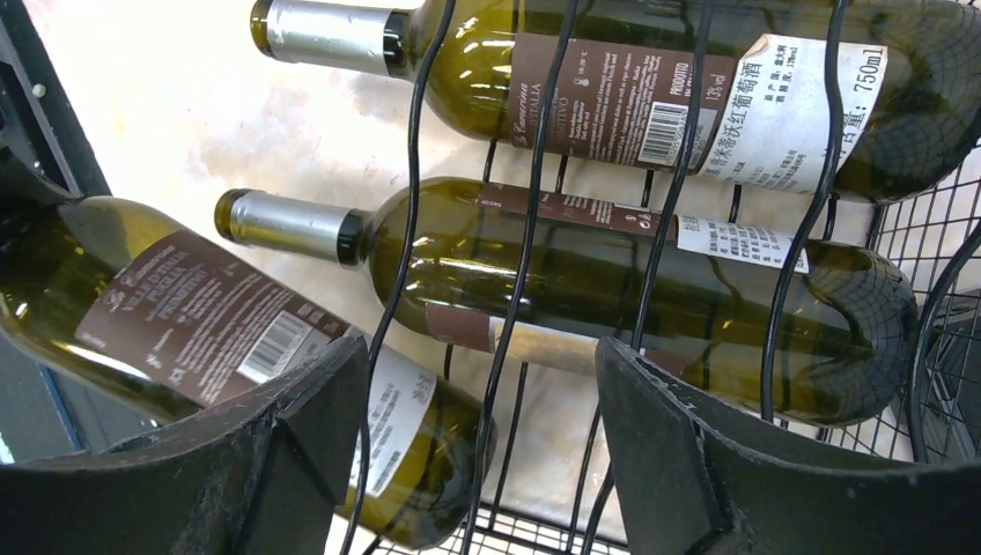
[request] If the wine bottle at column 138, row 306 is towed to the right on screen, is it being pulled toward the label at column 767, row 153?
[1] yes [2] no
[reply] 1
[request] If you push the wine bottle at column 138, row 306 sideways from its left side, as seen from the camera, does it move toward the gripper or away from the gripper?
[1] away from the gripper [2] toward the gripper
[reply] 2
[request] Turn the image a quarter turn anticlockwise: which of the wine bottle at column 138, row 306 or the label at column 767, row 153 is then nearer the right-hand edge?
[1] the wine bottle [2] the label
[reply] 1
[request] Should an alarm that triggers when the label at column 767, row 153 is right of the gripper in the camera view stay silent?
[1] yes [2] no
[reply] 2
